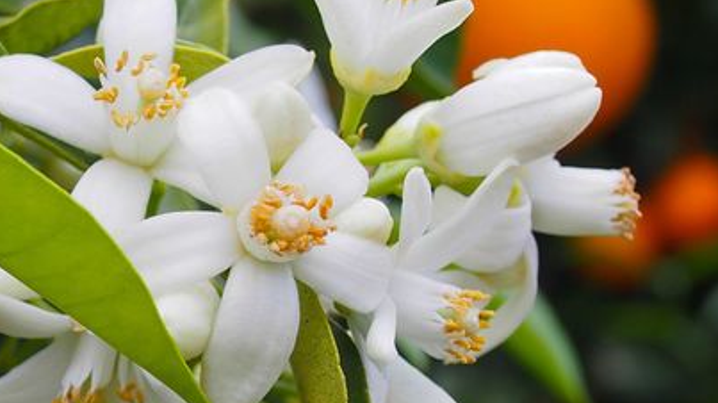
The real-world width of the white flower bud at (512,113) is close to 1.2 cm.
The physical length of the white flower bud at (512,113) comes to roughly 2.1 cm.
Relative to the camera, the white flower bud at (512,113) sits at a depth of 32.9 cm.
